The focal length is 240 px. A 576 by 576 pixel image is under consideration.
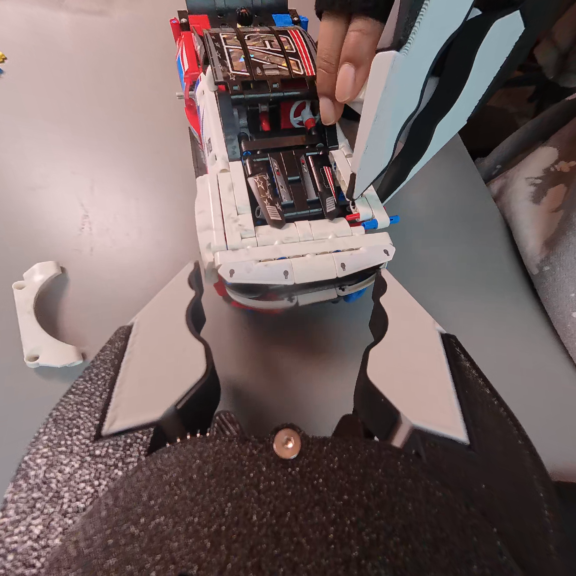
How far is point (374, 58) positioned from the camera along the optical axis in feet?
0.360

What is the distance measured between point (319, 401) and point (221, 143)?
17.1cm

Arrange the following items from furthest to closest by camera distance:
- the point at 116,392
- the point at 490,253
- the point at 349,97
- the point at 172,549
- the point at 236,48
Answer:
the point at 490,253
the point at 236,48
the point at 349,97
the point at 116,392
the point at 172,549

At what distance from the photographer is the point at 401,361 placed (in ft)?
0.247

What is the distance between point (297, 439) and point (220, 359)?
11.0 centimetres

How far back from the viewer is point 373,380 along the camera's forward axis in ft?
0.228

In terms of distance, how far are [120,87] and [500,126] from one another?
50.7 centimetres

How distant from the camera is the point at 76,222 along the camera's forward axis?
0.178 meters

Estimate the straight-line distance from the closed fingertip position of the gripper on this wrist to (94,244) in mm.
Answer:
141

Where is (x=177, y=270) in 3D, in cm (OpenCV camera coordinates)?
(-7.8, -1.2, 17.2)

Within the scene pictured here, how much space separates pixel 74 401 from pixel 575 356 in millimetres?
276

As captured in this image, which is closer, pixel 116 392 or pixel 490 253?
pixel 116 392

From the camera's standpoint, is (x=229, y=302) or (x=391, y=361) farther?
(x=229, y=302)

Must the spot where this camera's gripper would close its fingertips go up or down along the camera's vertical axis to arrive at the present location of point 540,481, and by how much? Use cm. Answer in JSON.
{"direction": "down", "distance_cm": 5.4}

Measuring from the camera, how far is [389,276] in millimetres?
117

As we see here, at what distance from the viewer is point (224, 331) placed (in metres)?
0.159

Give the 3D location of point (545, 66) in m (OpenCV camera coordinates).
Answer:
(1.153, -0.992, 1.080)

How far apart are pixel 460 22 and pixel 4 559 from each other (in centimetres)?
20.7

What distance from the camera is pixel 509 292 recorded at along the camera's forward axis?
0.188 metres

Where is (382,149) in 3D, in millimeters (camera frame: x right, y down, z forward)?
(49, -72, 126)

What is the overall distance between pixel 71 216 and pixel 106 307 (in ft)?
0.265

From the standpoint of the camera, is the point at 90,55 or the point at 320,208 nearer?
the point at 320,208

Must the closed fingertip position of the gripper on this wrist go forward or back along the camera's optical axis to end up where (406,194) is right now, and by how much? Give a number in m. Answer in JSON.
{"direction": "forward", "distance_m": 0.063}

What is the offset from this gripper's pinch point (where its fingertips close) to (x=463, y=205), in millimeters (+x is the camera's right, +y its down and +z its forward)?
(158, -59, 64)

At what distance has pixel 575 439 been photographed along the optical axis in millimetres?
153

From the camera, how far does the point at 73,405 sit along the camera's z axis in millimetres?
62

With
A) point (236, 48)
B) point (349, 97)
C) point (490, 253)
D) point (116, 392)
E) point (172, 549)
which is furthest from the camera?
point (490, 253)
